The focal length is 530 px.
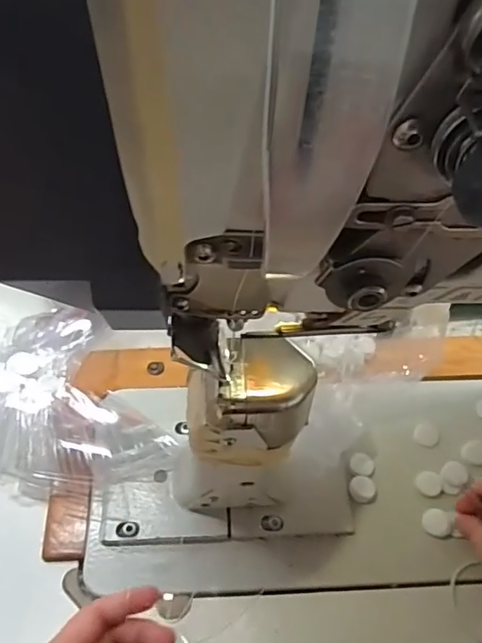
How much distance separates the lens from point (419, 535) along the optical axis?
0.422 metres

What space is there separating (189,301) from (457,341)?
1.339ft

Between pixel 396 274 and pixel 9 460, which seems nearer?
pixel 396 274

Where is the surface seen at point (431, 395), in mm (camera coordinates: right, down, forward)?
(179, 70, 500)

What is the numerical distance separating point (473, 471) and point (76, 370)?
37.0cm

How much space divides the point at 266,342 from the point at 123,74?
213 millimetres

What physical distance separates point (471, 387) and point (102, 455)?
13.65 inches

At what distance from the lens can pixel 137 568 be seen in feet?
1.294

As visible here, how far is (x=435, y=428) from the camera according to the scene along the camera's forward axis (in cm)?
47.9

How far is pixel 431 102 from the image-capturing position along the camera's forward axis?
0.433ft

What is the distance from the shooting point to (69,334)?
1.747 ft

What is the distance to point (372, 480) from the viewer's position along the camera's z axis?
44.0 centimetres

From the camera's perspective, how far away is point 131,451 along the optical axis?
1.450 feet

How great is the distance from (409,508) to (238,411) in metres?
0.222

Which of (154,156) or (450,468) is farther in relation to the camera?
(450,468)

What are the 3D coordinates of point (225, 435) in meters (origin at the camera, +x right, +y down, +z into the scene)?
(-0.009, 0.067, 0.315)

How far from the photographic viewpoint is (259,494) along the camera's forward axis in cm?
41.1

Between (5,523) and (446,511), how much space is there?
356mm

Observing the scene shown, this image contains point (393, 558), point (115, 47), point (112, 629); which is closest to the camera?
point (115, 47)

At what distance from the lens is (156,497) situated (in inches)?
16.84

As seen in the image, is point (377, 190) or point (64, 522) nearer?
point (377, 190)

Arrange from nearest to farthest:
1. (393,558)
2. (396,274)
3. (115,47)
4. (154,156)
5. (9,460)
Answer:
(115,47), (154,156), (396,274), (393,558), (9,460)

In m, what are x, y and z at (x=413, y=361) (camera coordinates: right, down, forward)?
(0.168, 0.039, 0.518)
